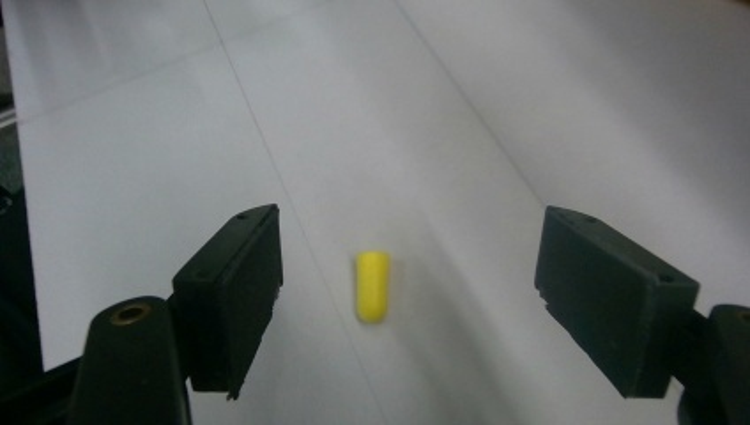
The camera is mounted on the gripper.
> How wide is the small yellow foam cylinder from the gripper's point of view?
1.0 cm
> Measure longest side of the small yellow foam cylinder.
2.4 cm
